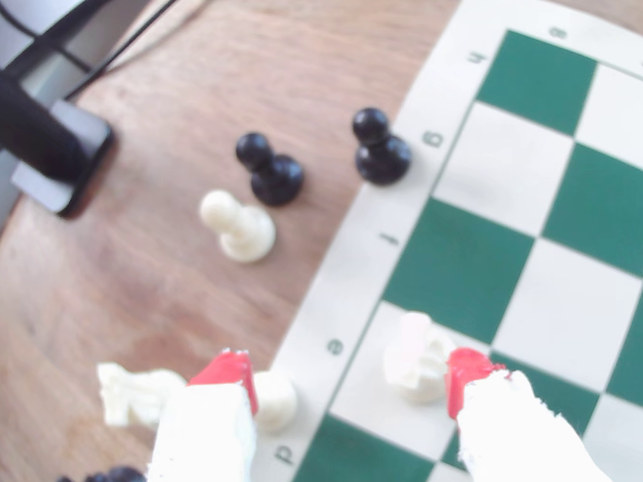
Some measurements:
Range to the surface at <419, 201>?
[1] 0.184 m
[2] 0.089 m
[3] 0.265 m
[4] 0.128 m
1
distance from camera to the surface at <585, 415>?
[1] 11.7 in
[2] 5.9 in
2
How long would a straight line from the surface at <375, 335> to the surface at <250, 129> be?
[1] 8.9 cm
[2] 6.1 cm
1
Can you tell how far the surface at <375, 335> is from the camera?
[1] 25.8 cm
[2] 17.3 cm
2
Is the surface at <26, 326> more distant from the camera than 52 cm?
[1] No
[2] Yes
1
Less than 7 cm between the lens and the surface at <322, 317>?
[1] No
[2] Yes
1
